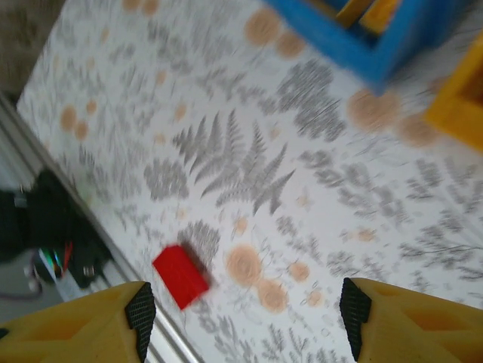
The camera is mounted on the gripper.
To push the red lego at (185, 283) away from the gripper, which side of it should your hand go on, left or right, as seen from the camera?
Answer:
Right.
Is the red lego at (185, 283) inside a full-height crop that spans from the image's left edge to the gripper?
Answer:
Yes.
